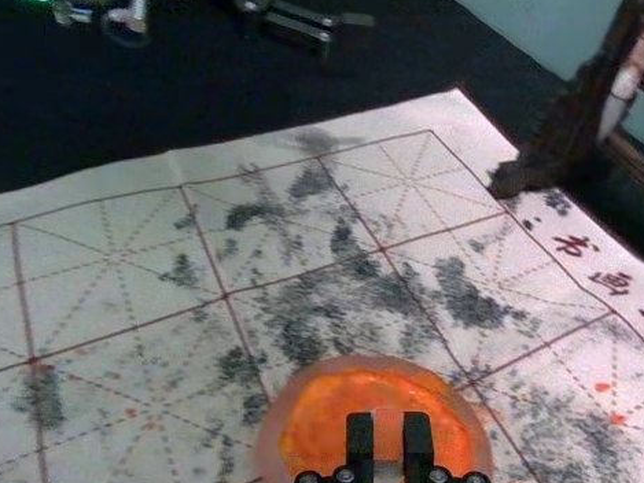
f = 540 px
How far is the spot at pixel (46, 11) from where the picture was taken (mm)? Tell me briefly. The depth of the spot at pixel (46, 11) is 523 millimetres.
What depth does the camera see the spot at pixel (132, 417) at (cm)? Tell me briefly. In this image, the depth of the spot at pixel (132, 417) is roughly 25 centimetres.
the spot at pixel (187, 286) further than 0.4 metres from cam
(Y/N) N
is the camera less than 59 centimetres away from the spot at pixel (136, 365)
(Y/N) Y
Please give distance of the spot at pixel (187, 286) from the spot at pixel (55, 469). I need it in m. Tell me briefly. From the spot at pixel (187, 286) to the spot at pixel (55, 469) it is 0.11 metres.
